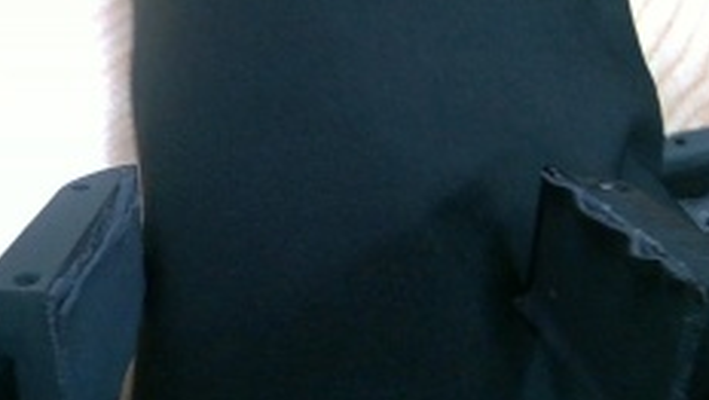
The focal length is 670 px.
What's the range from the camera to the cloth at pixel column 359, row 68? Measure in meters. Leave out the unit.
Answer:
0.161
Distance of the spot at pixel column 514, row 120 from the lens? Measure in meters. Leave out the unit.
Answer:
0.173
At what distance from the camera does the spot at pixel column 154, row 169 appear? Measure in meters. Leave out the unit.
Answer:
0.126
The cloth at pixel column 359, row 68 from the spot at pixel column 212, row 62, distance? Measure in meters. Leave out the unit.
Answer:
0.036
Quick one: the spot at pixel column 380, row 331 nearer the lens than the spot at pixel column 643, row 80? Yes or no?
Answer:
Yes.
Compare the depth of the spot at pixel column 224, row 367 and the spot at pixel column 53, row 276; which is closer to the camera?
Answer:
spot at pixel column 53, row 276
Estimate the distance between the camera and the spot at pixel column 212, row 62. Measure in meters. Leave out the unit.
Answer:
0.144
